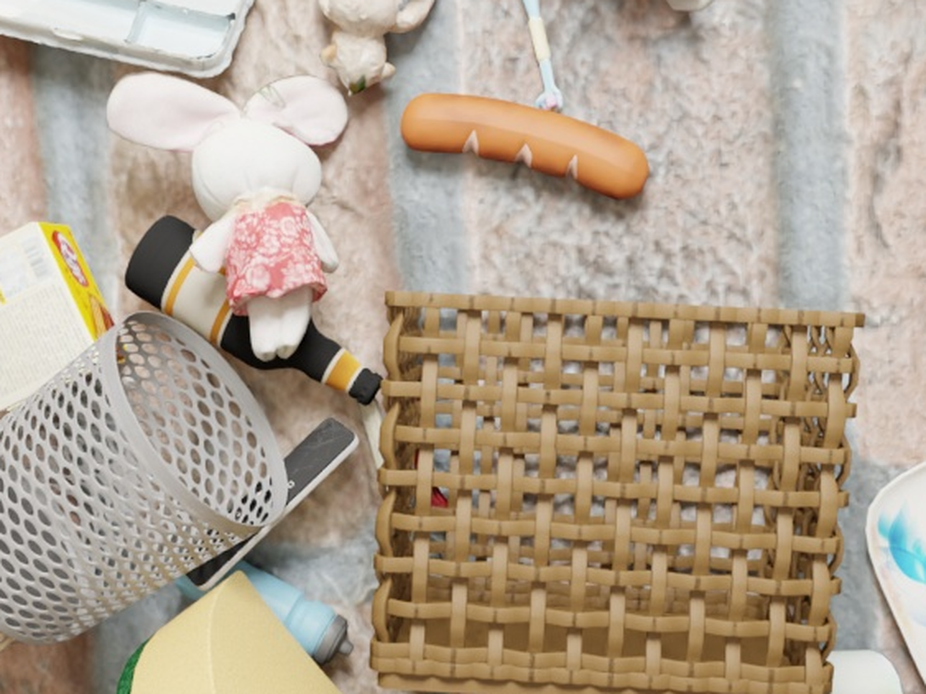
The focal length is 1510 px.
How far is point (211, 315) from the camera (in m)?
0.977
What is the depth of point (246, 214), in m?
0.913
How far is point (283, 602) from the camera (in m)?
1.022
